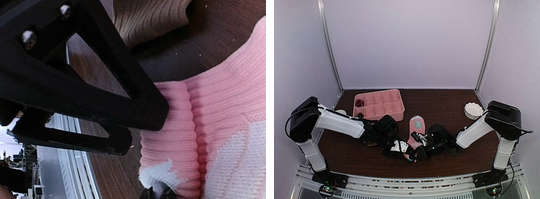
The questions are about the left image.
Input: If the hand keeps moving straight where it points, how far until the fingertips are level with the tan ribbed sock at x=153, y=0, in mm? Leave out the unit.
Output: 79
